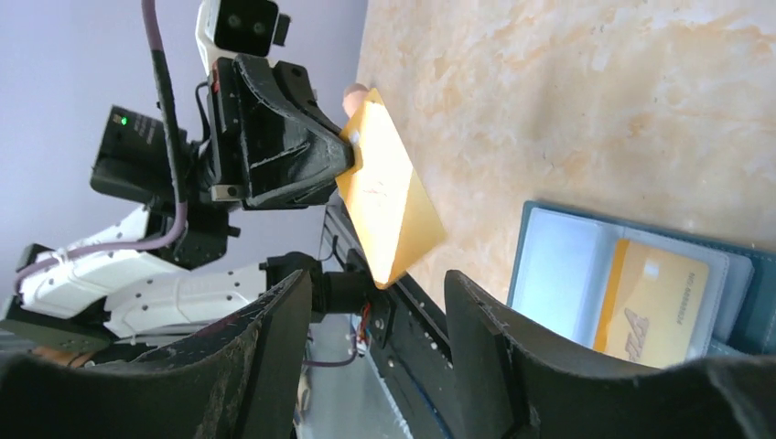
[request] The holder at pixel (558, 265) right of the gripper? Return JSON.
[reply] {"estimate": true}
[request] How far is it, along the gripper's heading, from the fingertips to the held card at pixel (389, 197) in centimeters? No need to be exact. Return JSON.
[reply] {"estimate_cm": 5}
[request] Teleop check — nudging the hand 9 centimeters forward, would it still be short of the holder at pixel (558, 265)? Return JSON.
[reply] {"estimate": false}
